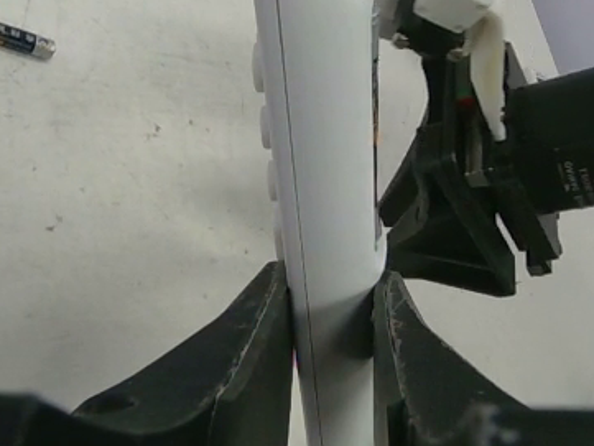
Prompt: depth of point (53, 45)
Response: roughly 32.0 centimetres

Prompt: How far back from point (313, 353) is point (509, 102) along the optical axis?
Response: roughly 16.1 centimetres

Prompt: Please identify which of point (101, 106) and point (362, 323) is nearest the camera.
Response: point (362, 323)

